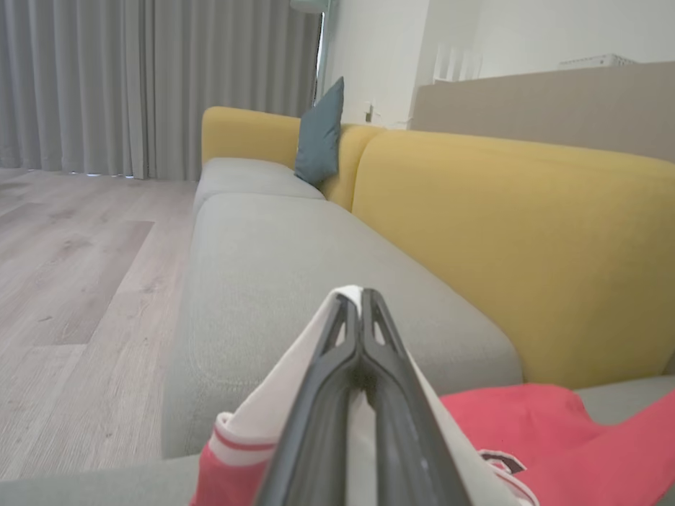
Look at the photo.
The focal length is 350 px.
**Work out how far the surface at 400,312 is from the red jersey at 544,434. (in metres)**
0.28 metres

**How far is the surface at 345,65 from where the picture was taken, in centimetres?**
263 centimetres

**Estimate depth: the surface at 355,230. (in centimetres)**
108 centimetres

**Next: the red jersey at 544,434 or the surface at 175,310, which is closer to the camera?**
The red jersey at 544,434

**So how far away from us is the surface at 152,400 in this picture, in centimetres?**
80 centimetres

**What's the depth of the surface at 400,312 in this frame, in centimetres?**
59 centimetres

